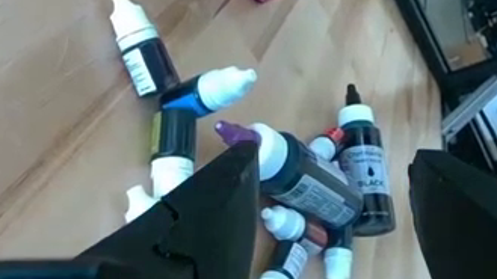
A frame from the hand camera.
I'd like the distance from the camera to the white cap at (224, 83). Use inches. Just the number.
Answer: 7
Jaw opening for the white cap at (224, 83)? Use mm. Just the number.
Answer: 14
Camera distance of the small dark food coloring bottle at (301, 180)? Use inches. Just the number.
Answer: 9
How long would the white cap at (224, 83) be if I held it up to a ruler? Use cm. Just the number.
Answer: 2
